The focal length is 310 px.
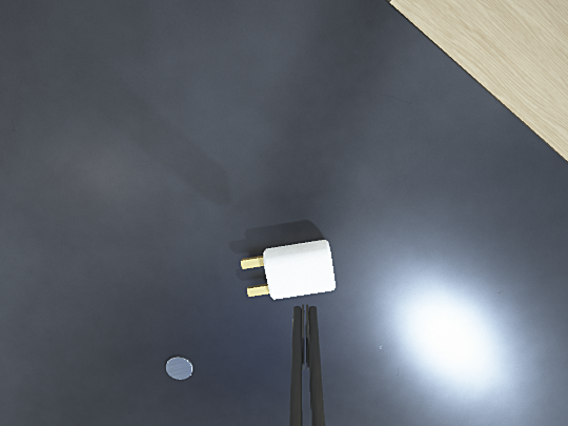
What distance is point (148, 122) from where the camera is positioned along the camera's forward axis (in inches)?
8.19

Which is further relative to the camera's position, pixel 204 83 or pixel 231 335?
pixel 231 335

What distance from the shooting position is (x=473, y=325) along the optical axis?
23.5 centimetres

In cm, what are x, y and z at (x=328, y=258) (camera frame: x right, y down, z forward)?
(3.0, 3.1, 20.4)

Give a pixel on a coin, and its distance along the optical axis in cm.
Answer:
(179, 367), 25.0 cm

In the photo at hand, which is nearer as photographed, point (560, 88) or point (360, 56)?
point (360, 56)

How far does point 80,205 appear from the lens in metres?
0.223

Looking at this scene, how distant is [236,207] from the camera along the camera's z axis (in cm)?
21.9

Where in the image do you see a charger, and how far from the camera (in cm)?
(293, 269), 20.7 cm

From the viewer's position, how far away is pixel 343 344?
0.243 meters

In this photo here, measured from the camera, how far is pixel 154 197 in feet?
0.720

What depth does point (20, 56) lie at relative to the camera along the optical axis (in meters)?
0.202

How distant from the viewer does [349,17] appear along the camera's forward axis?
190 millimetres

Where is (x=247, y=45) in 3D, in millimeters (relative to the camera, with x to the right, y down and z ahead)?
(-22, -104, 195)

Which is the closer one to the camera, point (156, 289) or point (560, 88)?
point (156, 289)

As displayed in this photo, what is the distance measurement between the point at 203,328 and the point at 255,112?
0.169m

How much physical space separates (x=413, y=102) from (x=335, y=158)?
62 mm

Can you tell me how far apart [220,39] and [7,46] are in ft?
0.432

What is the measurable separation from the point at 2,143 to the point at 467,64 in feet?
3.982
